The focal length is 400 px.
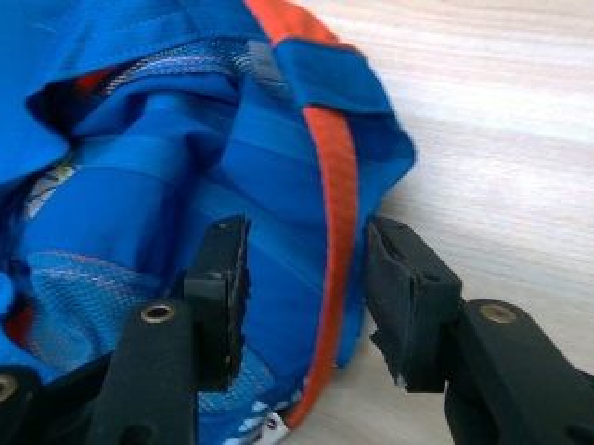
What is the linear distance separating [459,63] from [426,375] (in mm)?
119

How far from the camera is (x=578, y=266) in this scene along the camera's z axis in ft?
0.412

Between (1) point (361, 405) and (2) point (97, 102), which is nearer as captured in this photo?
(1) point (361, 405)

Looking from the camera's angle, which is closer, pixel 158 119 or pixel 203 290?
pixel 203 290

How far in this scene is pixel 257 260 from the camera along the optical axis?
12.6cm

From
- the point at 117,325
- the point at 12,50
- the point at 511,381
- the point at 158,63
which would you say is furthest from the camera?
the point at 12,50

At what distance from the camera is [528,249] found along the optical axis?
5.12 inches

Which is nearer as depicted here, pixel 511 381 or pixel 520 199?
pixel 511 381

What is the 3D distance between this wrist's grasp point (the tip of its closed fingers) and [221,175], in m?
0.051

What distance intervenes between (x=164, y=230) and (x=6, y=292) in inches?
2.52

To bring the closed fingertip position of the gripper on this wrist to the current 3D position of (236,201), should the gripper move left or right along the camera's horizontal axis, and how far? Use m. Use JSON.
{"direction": "left", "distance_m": 0.023}

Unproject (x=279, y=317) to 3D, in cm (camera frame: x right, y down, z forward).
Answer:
(-0.6, 2.9, 12.2)

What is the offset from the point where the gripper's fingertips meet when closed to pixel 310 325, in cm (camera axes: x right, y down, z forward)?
(0.3, 2.5, 1.9)

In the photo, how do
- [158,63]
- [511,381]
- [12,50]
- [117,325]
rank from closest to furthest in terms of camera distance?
[511,381]
[117,325]
[158,63]
[12,50]

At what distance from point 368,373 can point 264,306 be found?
0.042m

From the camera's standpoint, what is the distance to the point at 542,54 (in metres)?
0.144

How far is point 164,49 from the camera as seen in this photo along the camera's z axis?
14.7 cm

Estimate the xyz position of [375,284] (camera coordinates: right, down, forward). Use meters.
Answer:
(0.018, 0.014, 0.092)

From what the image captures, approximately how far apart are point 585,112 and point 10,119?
22.9 cm

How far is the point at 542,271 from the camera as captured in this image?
127mm

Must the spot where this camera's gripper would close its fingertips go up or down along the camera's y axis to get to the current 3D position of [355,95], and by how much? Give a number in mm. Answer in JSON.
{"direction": "up", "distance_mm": 38}

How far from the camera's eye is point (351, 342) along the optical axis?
0.410 feet

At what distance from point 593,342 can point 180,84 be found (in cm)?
15.7

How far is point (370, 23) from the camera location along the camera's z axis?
165 millimetres

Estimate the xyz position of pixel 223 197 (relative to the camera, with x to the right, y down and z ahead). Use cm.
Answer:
(-2.7, -0.9, 14.6)

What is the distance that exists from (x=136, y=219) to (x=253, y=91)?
0.063 metres

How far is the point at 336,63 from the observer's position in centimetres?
9.3
